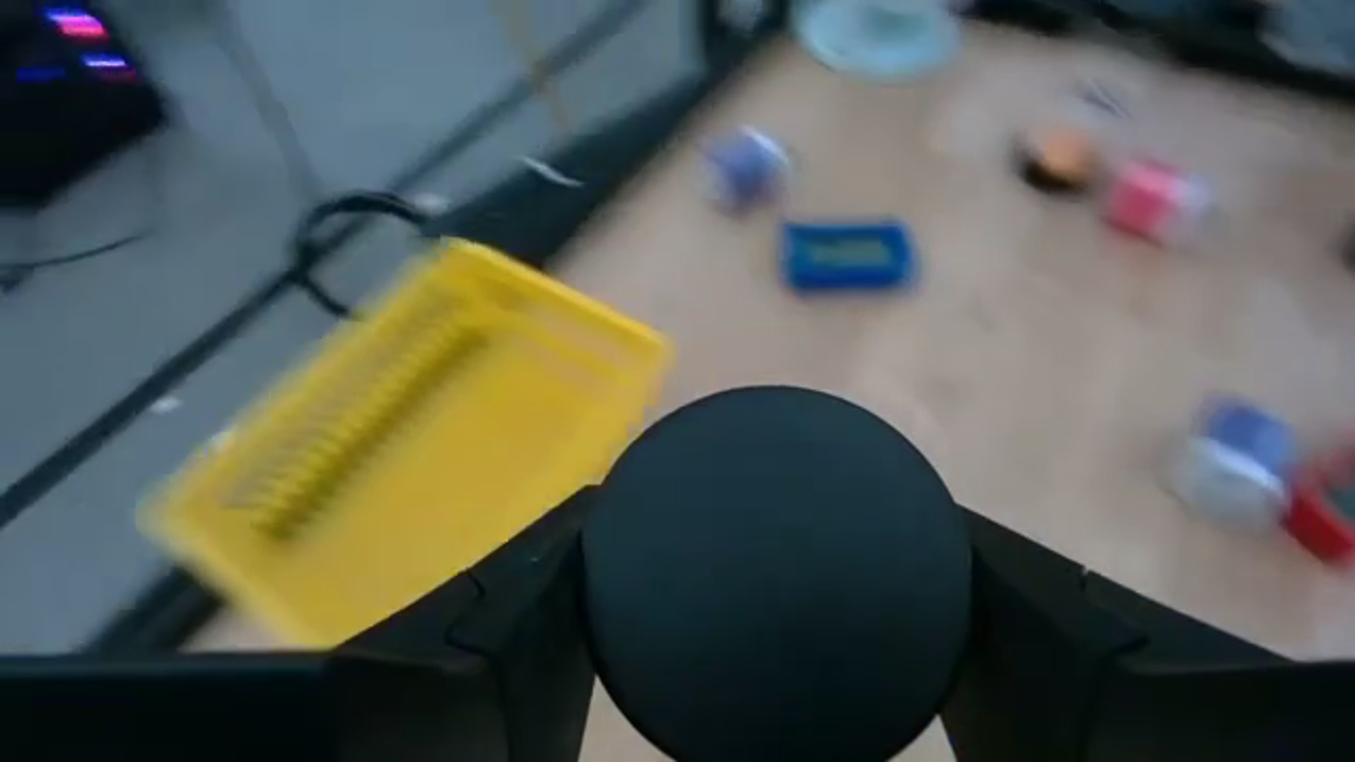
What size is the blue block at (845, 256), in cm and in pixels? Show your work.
Physical size ≈ 6.2 cm
Edges: (784, 256), (913, 256)
Apparent size = 913 − 784 = 129 px
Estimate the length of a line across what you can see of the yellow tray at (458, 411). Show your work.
Physical size ≈ 15.1 cm
Edges: (241, 606), (586, 296)
Apparent size = √((586 − 241)² + (606 − 296)²) = 464 px
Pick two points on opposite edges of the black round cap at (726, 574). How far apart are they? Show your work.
Physical size ≈ 4.3 cm
Edges: (585, 574), (968, 574)
Apparent size = 968 − 585 = 383 px
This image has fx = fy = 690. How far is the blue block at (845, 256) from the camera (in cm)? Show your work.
Depth = focal length × physical size ÷ apparent size = 690 × 6.2 ÷ 129 = 33.2 cm
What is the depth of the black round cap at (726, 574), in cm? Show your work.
Depth = focal length × physical size ÷ apparent size = 690 × 4.3 ÷ 383 = 7.7 cm
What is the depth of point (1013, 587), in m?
0.071
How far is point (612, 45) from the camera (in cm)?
201.4
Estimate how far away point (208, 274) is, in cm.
154.9
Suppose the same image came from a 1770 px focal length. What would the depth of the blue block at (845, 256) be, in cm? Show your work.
Depth = focal length × physical size ÷ apparent size = 1770 × 6.2 ÷ 129 = 85.1 cm
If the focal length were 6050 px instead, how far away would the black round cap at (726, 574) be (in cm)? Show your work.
Depth = focal length × physical size ÷ apparent size = 6050 × 4.3 ÷ 383 = 67.9 cm
